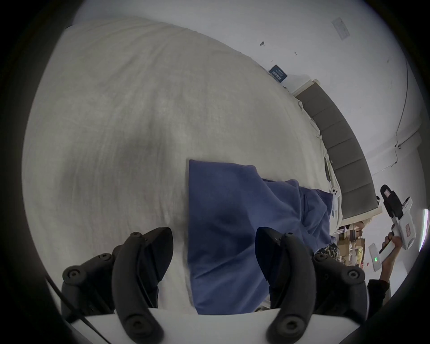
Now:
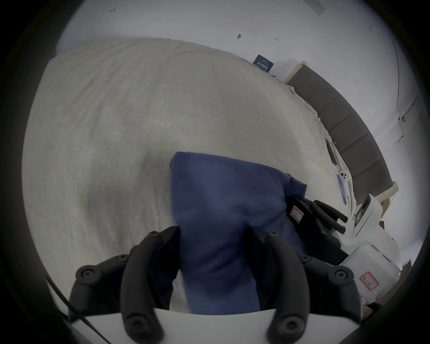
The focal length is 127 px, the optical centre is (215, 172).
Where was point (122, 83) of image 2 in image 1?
[171, 74]
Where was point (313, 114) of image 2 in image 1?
[316, 132]
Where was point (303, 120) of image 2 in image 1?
[308, 137]
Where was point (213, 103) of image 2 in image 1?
[252, 117]
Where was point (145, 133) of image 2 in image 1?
[210, 139]
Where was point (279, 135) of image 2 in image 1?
[293, 153]
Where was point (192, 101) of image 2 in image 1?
[239, 112]
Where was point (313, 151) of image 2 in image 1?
[314, 168]
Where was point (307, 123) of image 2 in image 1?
[311, 141]
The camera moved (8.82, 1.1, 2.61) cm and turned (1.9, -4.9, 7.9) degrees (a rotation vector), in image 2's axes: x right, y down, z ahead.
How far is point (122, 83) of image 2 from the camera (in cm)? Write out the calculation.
In image 1: (171, 74)
Lens distortion: too large to triangulate
Depth ≈ 15.1 cm
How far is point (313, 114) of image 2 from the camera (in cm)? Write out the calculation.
In image 1: (316, 132)
Lens distortion: too large to triangulate
Depth ≈ 61.4 cm
